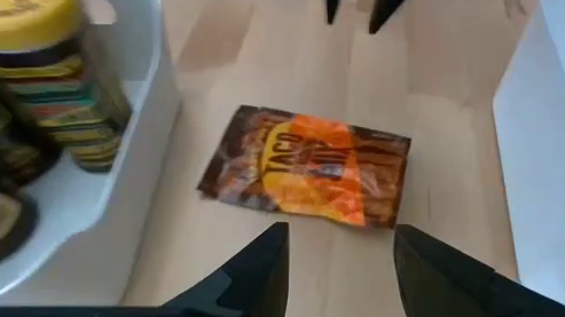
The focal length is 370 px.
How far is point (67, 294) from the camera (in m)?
0.152
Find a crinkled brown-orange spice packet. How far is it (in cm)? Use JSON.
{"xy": [297, 163], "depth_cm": 24.0}
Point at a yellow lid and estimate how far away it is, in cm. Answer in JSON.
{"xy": [14, 12], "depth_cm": 15.1}
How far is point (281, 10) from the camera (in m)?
0.341
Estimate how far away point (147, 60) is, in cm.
26.4
